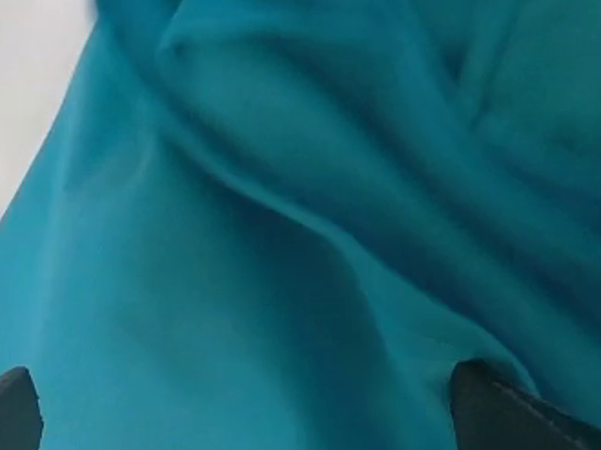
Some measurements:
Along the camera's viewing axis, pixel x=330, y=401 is 0.162 metres out.
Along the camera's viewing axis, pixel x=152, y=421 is 0.174 metres out.
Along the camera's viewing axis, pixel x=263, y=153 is 0.162 metres out.
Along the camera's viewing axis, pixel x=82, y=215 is 0.172 metres out.
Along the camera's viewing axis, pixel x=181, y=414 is 0.171 metres out.
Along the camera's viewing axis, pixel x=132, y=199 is 0.165 metres out.
